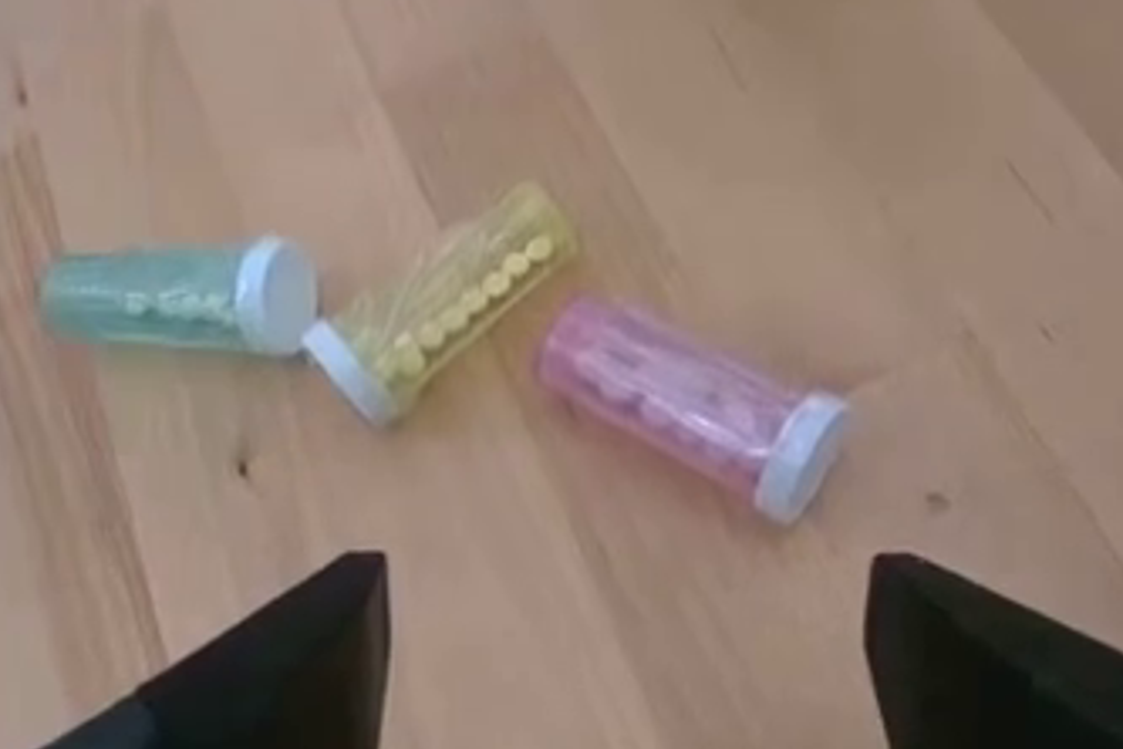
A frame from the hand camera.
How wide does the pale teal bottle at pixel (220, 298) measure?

Looks like 2.3cm.

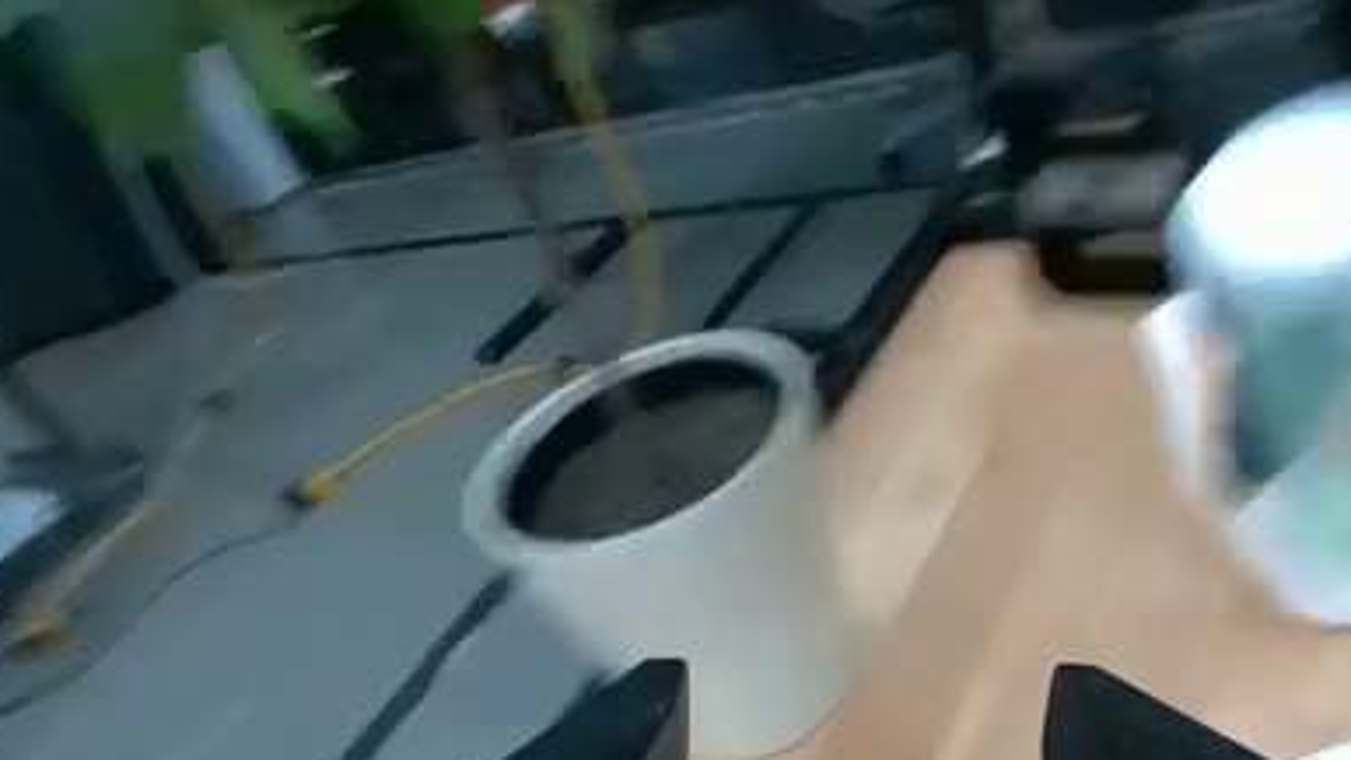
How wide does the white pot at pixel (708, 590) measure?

Looks like 16.6cm.

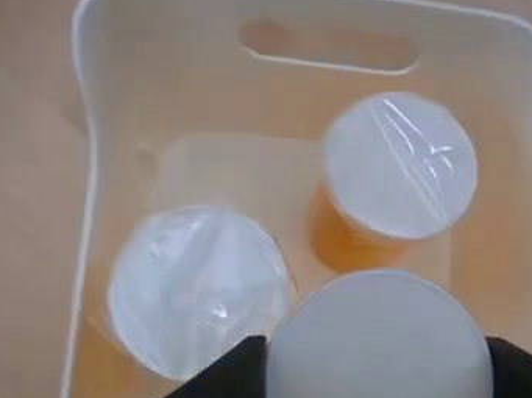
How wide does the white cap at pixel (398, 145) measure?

Looks like 4.4cm.

